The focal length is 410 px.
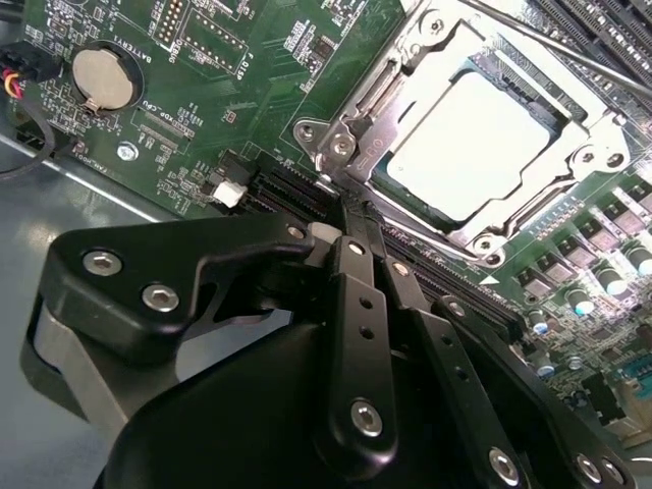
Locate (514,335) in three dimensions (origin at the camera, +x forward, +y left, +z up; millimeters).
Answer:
(182, -87, -42)

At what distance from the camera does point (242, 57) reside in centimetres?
13.2

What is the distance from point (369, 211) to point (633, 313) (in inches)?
5.32

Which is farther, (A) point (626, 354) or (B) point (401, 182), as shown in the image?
(A) point (626, 354)

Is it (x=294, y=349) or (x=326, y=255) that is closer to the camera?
(x=294, y=349)

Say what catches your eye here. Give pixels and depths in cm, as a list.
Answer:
- motherboard (205, 103): 14.1 cm
- coin battery (103, 79): 13.3 cm
- cpu cover (569, 154): 13.5 cm
- thin locking lever (550, 45): 12.1 cm

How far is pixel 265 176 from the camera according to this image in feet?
0.491

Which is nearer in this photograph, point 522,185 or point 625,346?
point 522,185

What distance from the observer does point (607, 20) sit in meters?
0.116

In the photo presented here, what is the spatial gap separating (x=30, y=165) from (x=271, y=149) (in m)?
0.081

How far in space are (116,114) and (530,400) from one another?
157mm

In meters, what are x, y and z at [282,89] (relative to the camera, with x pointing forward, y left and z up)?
(0.136, 0.014, 0.052)

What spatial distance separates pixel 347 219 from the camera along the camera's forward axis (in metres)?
0.137

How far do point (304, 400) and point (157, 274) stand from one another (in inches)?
1.37

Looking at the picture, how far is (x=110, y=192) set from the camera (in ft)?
0.525

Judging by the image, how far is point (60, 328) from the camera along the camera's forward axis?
0.224 feet

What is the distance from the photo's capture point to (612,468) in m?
0.080

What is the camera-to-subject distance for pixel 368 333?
84mm
